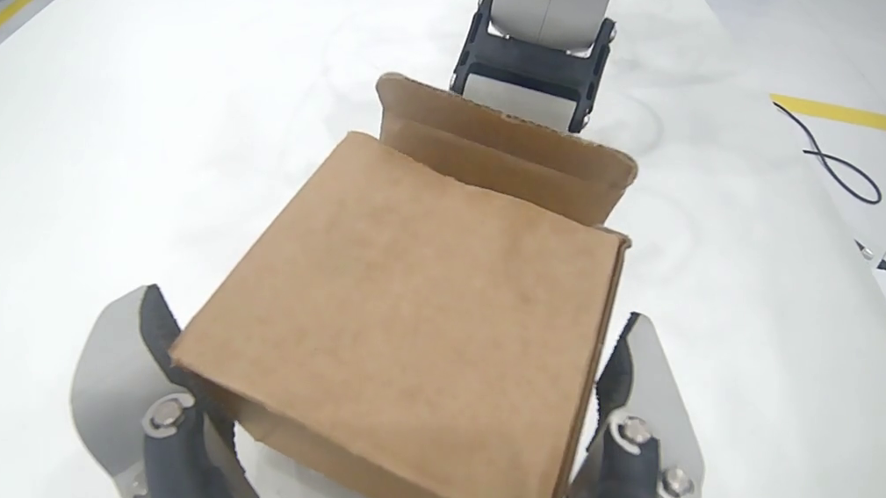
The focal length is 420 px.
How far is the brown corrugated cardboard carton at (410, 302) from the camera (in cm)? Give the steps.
Physical size ≈ 8.9 cm
Opposite edges: (252, 247), (595, 366)
Apparent size = √((595 - 252)² + (366 - 247)²) = 363 px
Distance = focal length · physical size / apparent size = 420 · 8.9 / 363 = 10.3 cm
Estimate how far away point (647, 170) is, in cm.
25.8
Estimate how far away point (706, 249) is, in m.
0.226
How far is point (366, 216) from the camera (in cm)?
11.5
